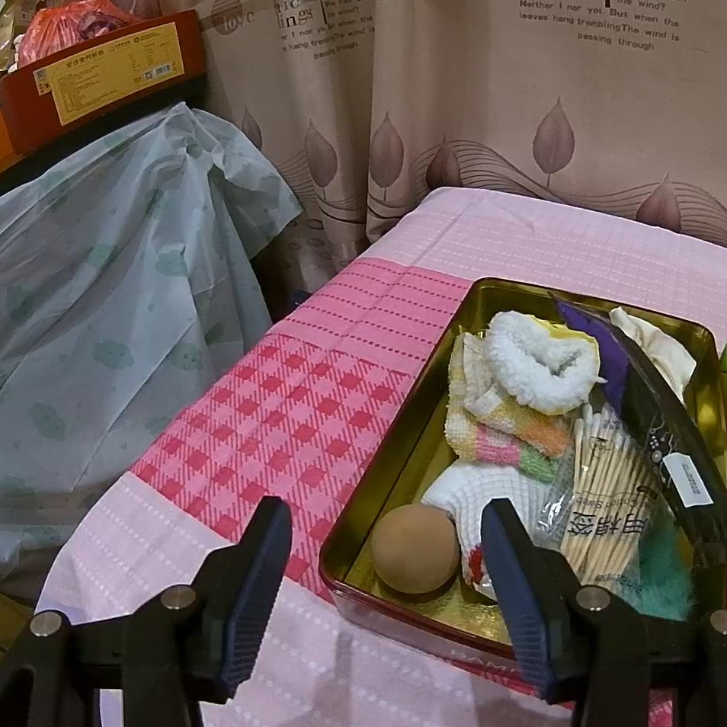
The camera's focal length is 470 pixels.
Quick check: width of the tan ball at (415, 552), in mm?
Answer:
37 millimeters
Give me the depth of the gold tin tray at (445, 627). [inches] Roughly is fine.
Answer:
6 inches
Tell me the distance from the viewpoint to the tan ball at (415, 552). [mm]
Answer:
187 millimeters
